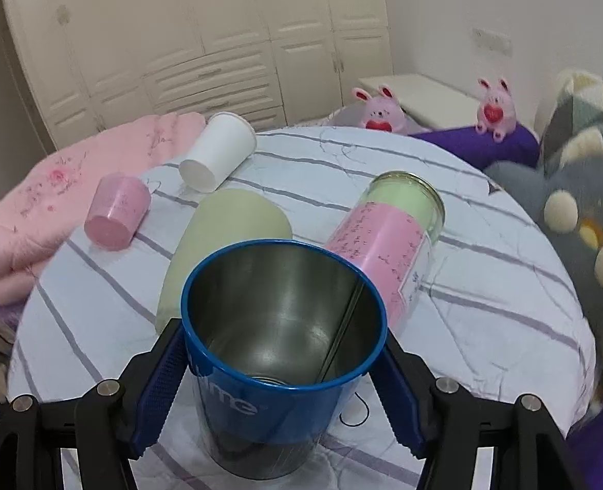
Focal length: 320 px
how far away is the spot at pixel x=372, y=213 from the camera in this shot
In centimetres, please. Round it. 19 cm
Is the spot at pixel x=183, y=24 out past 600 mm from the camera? yes
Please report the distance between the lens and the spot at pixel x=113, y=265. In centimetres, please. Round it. 28 cm
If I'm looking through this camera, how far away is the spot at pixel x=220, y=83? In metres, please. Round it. 1.68 m
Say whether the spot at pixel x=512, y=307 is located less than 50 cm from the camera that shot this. yes
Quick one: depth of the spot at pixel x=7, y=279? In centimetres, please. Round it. 67 cm
